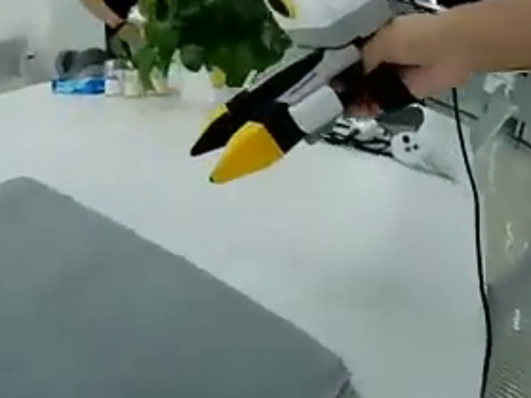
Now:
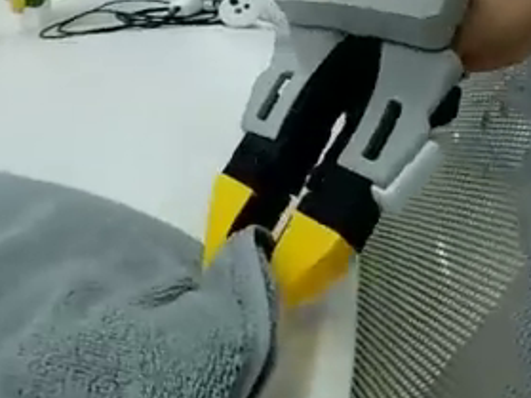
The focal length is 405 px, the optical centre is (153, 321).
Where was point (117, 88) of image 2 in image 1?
[315, 202]
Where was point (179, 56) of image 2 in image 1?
[361, 184]
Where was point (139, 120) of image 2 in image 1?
[337, 241]
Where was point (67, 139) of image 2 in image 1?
[280, 239]
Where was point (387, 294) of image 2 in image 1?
out of view
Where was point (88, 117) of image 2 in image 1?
[295, 223]
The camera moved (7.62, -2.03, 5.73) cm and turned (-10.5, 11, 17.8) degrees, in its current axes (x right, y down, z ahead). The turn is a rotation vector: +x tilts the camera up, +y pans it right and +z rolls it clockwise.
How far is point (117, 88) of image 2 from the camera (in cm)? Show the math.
Same point in image 1: (315, 202)
Lens distortion: too large to triangulate
Depth ≈ 33.6 cm
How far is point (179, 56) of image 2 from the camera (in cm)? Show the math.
Same point in image 1: (361, 184)
Lens distortion: too large to triangulate
Depth ≈ 39.5 cm
